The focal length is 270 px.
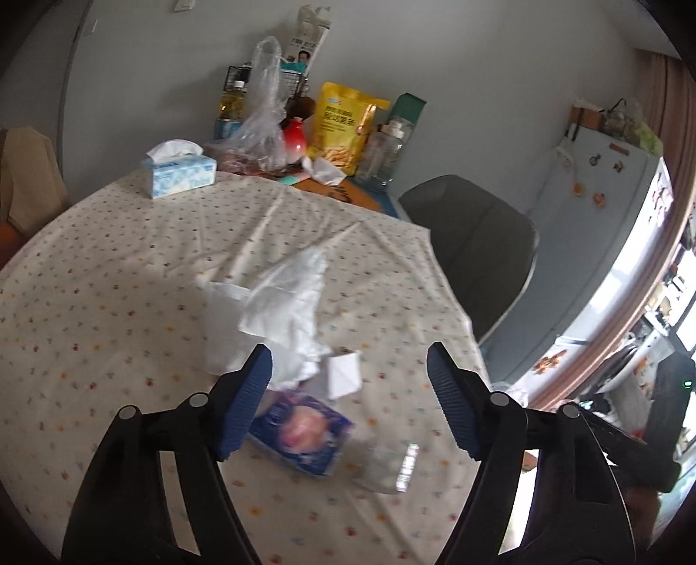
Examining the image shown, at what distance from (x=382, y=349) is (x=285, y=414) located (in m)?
0.140

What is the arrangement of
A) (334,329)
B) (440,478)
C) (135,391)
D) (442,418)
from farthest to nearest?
(334,329) > (442,418) > (440,478) > (135,391)

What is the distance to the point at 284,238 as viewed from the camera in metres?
0.397

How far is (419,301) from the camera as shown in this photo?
1.255ft

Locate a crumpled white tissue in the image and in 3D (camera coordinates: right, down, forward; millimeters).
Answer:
[287, 304], at (-40, 17, 174)

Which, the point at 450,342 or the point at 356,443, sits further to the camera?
the point at 450,342

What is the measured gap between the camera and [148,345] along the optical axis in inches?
7.21

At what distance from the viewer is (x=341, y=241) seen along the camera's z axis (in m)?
0.446

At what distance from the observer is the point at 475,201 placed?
758mm

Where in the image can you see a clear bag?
(261, 117)

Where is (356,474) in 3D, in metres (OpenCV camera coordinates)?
(0.006, 0.149, 0.163)

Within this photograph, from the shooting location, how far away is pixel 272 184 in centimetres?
53.4

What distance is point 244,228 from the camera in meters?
0.381

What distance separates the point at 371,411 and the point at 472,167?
1.078m

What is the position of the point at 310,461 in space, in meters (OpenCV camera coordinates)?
(-0.025, 0.127, 0.152)

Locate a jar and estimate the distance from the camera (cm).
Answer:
(387, 148), 74.1 cm

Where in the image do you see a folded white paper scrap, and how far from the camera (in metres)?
(344, 370), 0.219 metres

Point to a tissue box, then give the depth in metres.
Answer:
[179, 170], 0.375 metres

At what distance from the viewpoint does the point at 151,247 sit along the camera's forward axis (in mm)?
276

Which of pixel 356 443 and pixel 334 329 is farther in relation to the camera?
pixel 334 329

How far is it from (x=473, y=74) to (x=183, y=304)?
1178 mm

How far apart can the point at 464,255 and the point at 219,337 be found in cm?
76.0

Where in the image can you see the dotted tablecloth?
(109,283)
